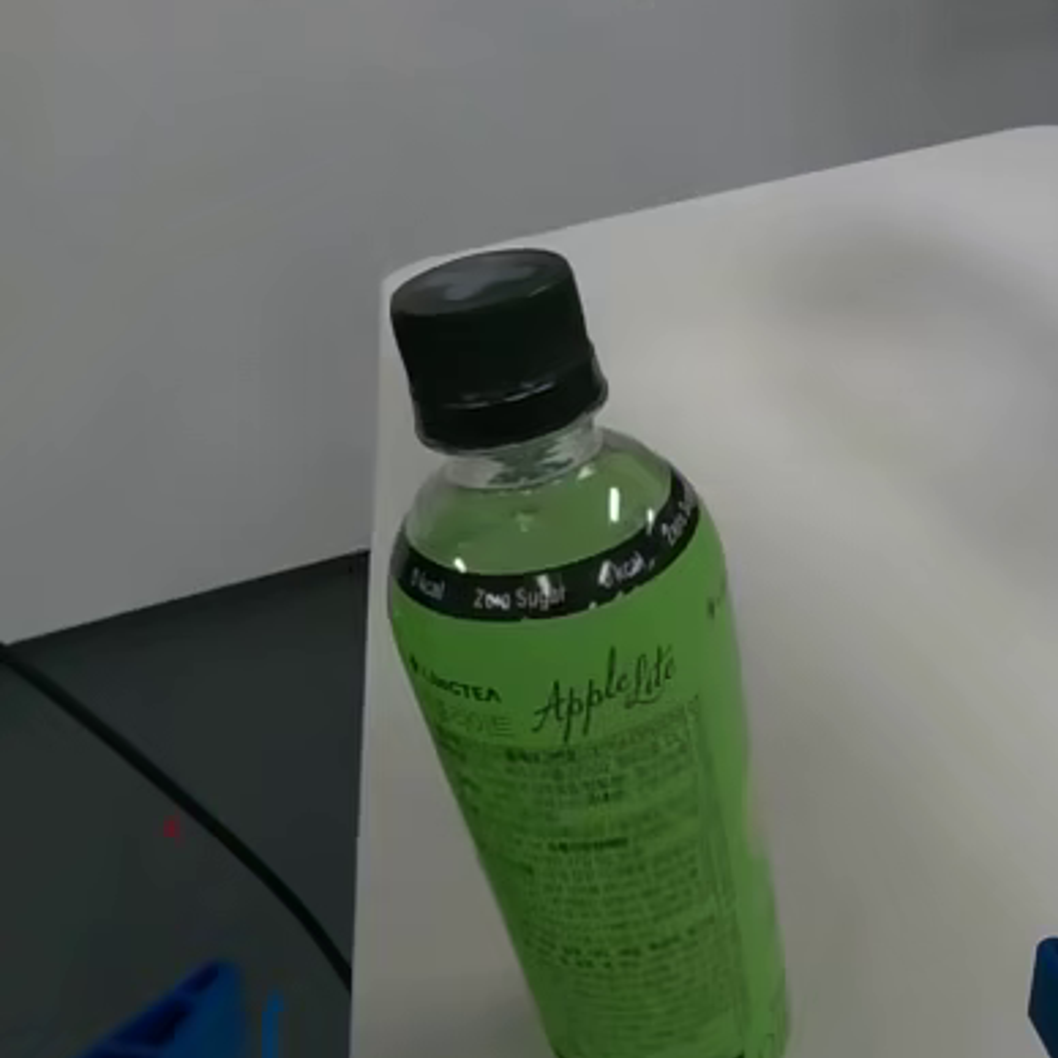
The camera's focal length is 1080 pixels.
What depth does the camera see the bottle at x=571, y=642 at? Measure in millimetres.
It's about 173 millimetres away.

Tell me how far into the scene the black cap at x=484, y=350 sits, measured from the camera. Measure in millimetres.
I'd estimate 158 millimetres.

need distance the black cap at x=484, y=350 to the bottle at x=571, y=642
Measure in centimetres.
4.7 centimetres

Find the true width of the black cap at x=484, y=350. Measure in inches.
Close to 1.1 inches.

